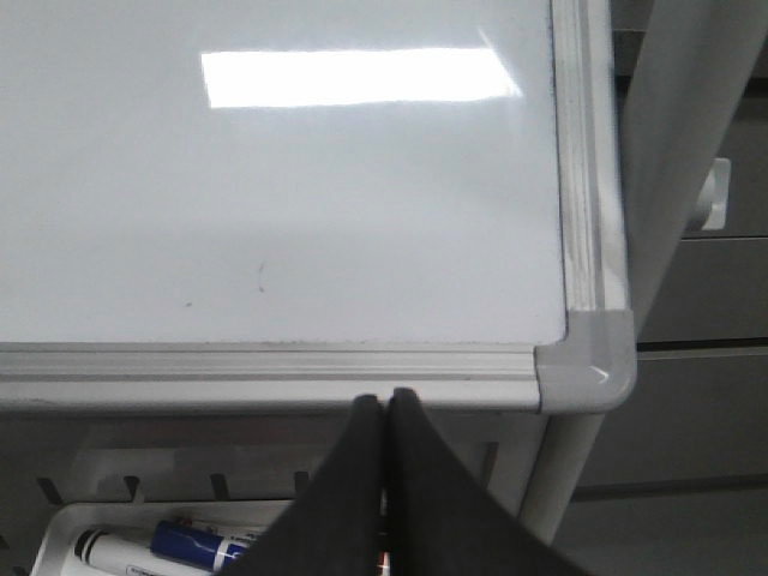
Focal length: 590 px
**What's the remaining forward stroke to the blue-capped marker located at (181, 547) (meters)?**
0.130 m

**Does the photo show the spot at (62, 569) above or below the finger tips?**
Below

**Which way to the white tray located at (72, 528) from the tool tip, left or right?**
Left

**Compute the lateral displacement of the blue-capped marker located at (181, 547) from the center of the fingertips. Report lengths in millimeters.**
Left by 101 mm

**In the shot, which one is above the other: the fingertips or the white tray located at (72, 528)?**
The fingertips

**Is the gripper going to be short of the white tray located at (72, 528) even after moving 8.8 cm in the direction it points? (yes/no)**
Yes

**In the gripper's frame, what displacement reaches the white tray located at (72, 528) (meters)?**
Left by 0.159 m, then down by 0.155 m, then forward by 0.141 m

